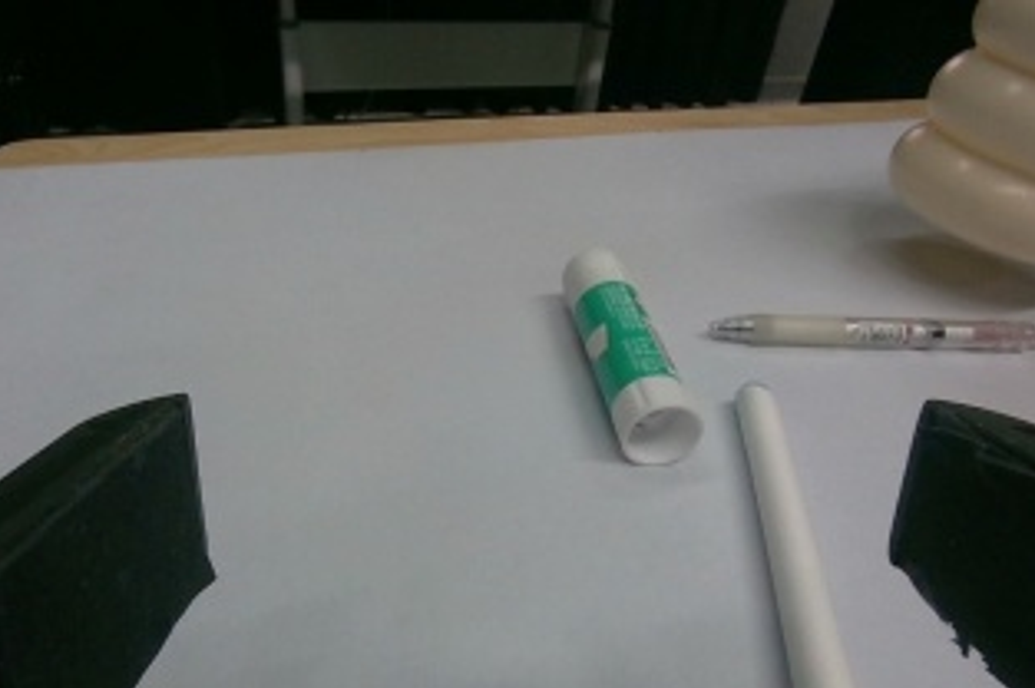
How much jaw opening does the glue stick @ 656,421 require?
around 23 mm
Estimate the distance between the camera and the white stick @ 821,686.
around 160 mm
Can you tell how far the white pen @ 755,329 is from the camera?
around 279 mm
